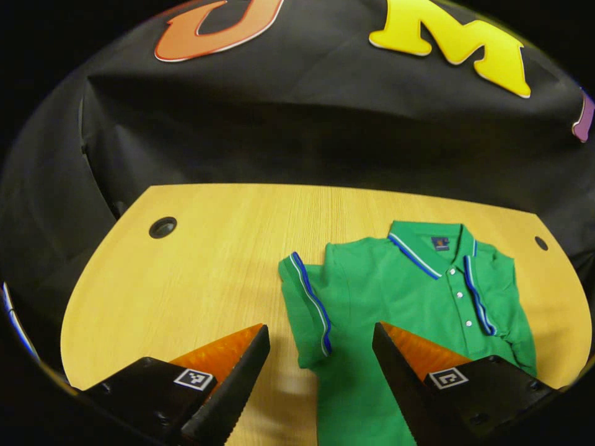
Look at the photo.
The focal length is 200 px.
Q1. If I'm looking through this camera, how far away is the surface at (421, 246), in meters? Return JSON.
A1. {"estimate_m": 0.231}

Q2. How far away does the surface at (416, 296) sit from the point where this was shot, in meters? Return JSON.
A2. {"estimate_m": 0.185}

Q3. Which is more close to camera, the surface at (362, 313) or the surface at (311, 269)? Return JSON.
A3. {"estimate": "surface at (362, 313)"}

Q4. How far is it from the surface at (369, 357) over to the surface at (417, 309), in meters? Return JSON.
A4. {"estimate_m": 0.083}

